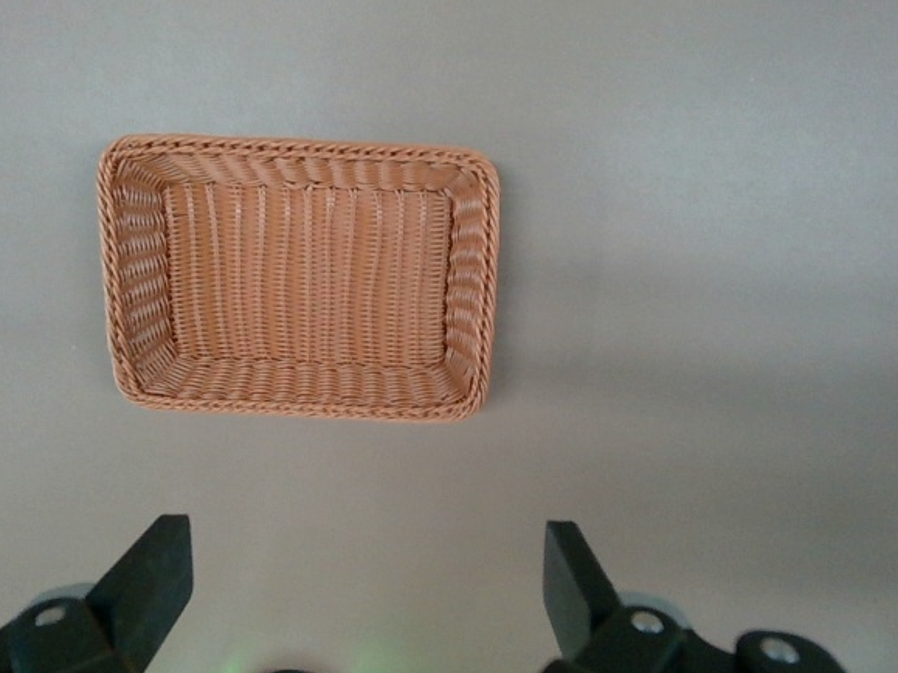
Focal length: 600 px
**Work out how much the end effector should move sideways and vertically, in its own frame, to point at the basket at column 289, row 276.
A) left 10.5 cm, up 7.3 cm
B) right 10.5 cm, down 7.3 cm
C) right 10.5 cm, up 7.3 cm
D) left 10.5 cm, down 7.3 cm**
A

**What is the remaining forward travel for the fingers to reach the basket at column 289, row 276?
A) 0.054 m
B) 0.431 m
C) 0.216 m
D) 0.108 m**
B

